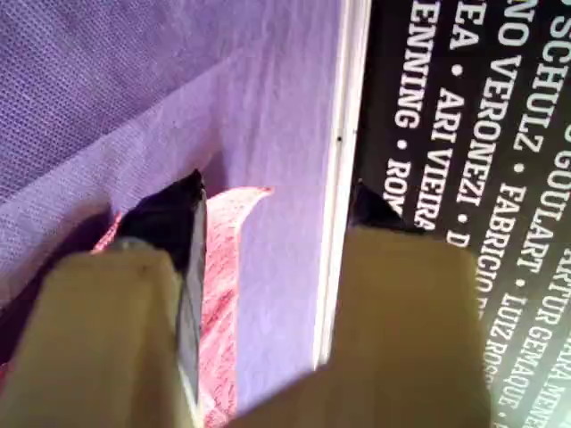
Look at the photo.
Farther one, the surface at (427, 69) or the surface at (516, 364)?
The surface at (516, 364).
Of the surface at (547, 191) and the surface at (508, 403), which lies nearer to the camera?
The surface at (547, 191).
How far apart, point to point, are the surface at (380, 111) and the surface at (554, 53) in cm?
17.4 cm.
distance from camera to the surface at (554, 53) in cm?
43.9 cm.
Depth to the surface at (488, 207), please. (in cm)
55.0 cm.
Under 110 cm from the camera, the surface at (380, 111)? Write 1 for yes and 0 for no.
1
